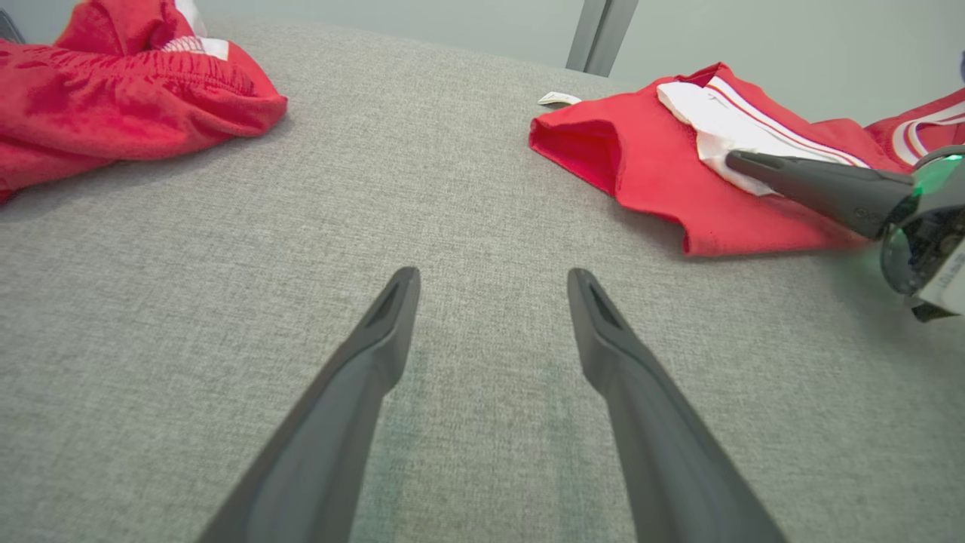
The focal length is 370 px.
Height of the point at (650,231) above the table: 0.000 m
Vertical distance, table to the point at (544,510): 0.000 m
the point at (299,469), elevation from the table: 0.058 m
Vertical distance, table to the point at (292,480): 0.058 m
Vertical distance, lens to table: 0.126 m
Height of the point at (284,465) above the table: 0.059 m
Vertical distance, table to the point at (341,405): 0.055 m
